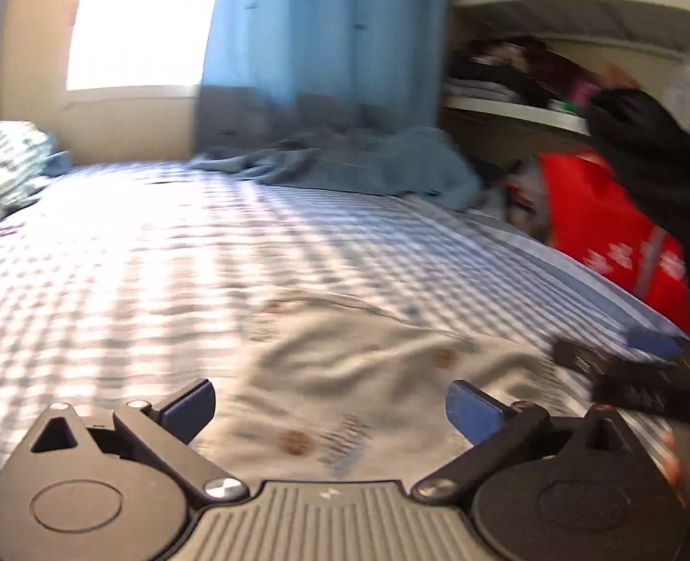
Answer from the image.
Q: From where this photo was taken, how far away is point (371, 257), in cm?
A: 55.3
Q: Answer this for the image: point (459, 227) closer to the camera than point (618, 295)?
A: No
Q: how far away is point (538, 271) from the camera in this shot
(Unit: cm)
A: 65.3
